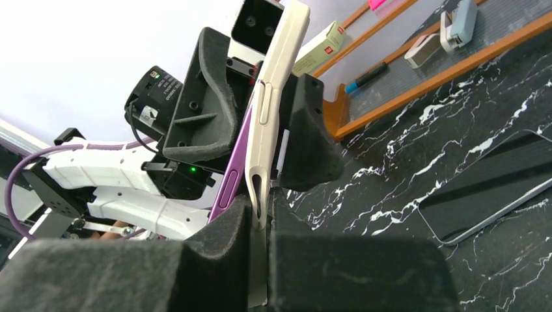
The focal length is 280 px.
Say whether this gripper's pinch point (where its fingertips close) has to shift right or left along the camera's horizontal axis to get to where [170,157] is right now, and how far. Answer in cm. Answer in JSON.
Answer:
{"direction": "left", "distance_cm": 6.1}

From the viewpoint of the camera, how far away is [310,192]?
23.14 inches

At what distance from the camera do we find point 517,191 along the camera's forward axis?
0.28 metres

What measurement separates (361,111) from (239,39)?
415 mm

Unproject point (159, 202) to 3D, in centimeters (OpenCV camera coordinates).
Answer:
(-19.9, 7.4, 47.9)

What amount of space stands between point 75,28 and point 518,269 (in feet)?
2.73

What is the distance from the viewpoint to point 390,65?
0.61 metres

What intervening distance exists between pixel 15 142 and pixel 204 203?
47.2 cm

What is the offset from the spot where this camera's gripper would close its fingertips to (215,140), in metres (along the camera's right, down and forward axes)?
(-0.025, -0.028, 0.005)

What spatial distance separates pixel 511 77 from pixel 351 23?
10.83 inches

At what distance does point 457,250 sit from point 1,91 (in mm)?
931

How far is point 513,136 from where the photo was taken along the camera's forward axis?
320mm

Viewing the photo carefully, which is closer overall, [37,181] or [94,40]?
[37,181]

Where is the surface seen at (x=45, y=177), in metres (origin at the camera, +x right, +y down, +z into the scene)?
(-0.326, 0.027, 0.394)

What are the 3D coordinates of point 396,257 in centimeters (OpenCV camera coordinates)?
(1.4, 1.1, 3.2)

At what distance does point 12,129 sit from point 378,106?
0.84 meters

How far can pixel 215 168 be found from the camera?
208mm

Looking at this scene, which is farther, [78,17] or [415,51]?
[78,17]

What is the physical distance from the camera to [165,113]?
0.27 m

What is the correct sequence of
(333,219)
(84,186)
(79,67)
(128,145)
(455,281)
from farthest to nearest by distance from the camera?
1. (79,67)
2. (333,219)
3. (84,186)
4. (128,145)
5. (455,281)

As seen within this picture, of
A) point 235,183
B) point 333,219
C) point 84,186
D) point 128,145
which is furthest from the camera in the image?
point 333,219

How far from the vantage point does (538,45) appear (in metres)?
0.37

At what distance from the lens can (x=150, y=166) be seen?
0.34m

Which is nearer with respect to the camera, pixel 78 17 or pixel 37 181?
pixel 37 181

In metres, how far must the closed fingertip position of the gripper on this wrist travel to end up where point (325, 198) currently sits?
0.41

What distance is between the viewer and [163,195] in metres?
0.36

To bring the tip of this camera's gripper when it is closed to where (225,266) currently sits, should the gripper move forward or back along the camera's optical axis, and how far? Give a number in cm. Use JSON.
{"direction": "back", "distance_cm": 9.9}
